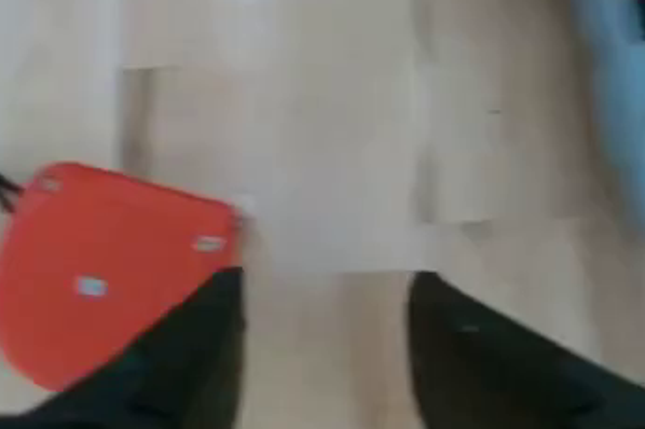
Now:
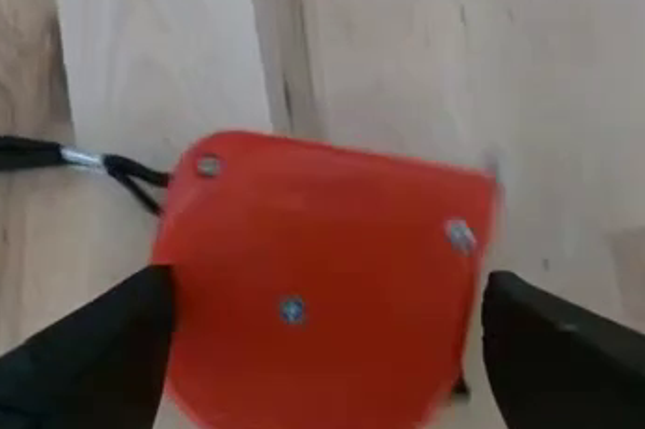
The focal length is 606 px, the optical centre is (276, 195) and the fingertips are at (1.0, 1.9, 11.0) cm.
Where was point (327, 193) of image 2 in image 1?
[128, 211]
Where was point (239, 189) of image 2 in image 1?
[69, 202]
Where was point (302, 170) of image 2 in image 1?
[113, 194]
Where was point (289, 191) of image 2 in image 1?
[103, 207]
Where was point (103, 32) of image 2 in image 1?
[9, 81]
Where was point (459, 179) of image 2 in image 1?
[215, 209]
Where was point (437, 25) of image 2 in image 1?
[241, 107]
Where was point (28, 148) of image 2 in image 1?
out of view
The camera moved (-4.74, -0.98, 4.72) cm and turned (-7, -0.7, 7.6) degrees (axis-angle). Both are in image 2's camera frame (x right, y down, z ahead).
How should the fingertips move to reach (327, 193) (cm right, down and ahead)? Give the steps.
Match in image 1: (128, 211)
Lens distortion: small
Corrected for the turn = (128, 211) rotated by (7, 0.7, -7.6) degrees = (134, 156)
Disparity in x = 134 − 327 = -193 px
Pixels from centre = 134 − 276 = -142 px
Depth = (focal length × move right − pixels from centre × move ahead) / disparity = (606 × (-4.74) − (-142) × 4.72) / (-193) = (-2872.44 − (-670.24)) / (-193) = -2202.2 / (-193) = 11.4 cm
Right of the camera = (x − centre x) × depth / focal length = (327 − 276) × 11.4 / 606 = 1.0 cm
Down from the camera = (y − centre y) × depth / focal length = (193 − 195) × 11.4 / 606 = 0.0 cm
Offset = (right, down, depth) − fingertips = (1.0, 0.0, 11.4) − (1.0, 1.9, 11.0) = (0.0, -1.9, 0.4) cm
Is that point where the fingertips would close? maybe
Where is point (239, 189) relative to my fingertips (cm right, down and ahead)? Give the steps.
Match in image 1: (69, 202)
Lens distortion: small
Corrected for the turn = (69, 202) rotated by (7, 0.7, -7.6) degrees = (74, 155)
Disparity in x = 74 − 239 = -165 px
Pixels from centre = 74 − 276 = -202 px
Depth = (focal length × move right − pixels from centre × move ahead) / disparity = (606 × (-4.74) − (-202) × 4.72) / (-165) = (-2872.44 − (-953.44)) / (-165) = -1919 / (-165) = 11.6 cm
Right of the camera = (x − centre x) × depth / focal length = (239 − 276) × 11.6 / 606 = -0.7 cm
Down from the camera = (y − centre y) × depth / focal length = (189 − 195) × 11.6 / 606 = -0.1 cm
Offset = (right, down, depth) − fingertips = (-0.7, -0.1, 11.6) − (1.0, 1.9, 11.0) = (-1.7, -2.0, 0.6) cm
Is that point where the fingertips would close? maybe
